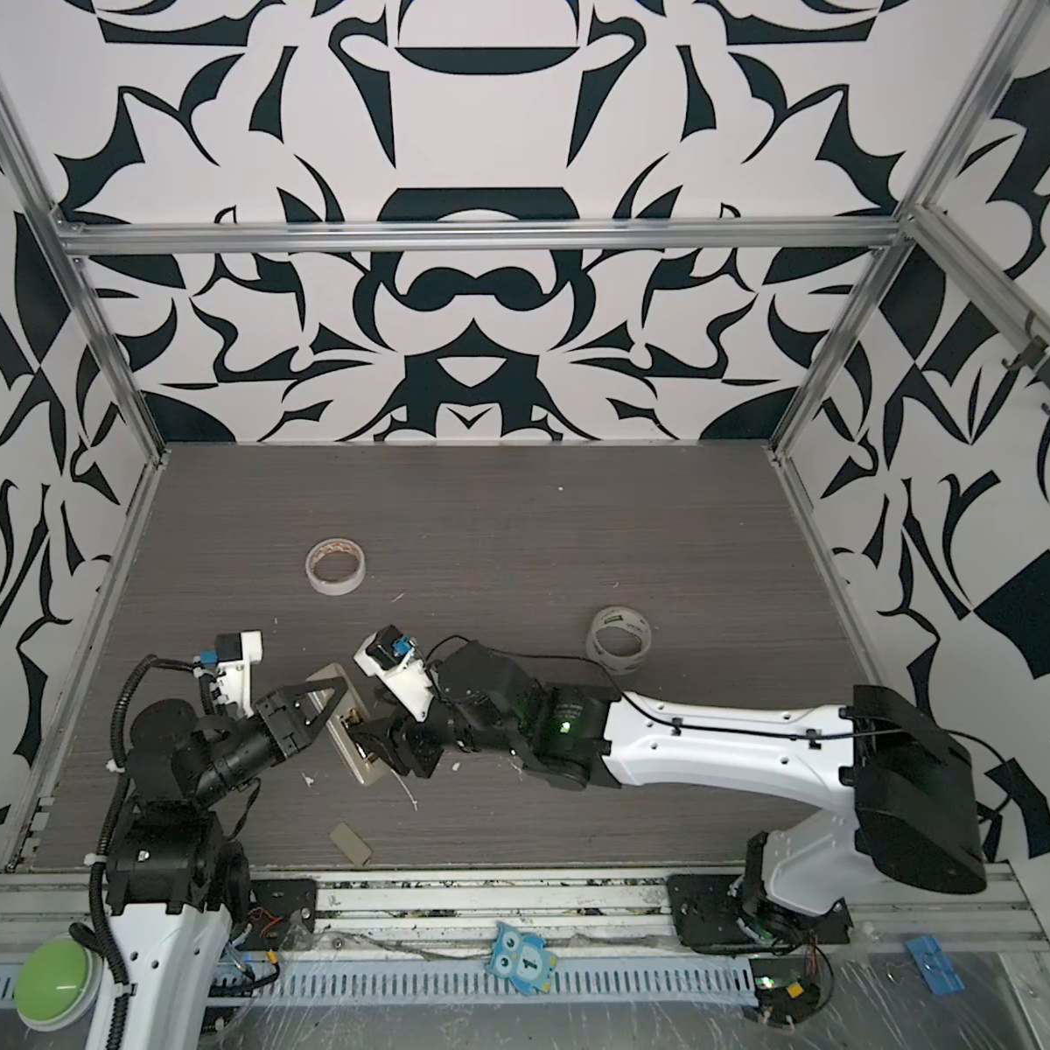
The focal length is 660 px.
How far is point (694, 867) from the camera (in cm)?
79.0
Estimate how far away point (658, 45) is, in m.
0.782
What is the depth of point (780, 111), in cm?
83.8
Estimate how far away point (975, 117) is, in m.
0.816
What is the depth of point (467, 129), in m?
0.854
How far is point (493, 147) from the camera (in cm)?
87.4
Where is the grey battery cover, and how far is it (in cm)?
(341, 835), 81.1 cm
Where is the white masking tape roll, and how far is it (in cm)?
(334, 566), 105.2 cm
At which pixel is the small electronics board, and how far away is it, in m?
(787, 990), 0.715 m
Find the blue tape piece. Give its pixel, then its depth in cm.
(927, 952), 71.4 cm
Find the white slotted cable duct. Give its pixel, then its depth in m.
(729, 981), 0.718 m
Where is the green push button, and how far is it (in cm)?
(53, 987), 70.3 cm
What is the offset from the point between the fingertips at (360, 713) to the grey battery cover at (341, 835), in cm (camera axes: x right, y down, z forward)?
-3.4, 17.4, 8.3
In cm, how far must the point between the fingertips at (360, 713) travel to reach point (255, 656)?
13.1
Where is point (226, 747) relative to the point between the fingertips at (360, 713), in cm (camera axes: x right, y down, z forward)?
-12.1, 0.8, -8.2
